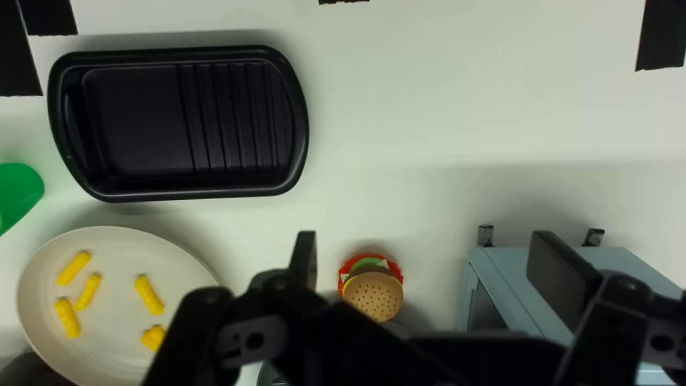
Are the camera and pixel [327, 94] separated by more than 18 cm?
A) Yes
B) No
A) Yes
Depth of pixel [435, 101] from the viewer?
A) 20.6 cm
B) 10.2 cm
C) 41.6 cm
C) 41.6 cm
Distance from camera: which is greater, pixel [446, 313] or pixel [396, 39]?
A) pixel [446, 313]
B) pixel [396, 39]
A) pixel [446, 313]
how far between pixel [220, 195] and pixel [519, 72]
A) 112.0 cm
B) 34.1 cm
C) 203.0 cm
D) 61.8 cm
B) 34.1 cm
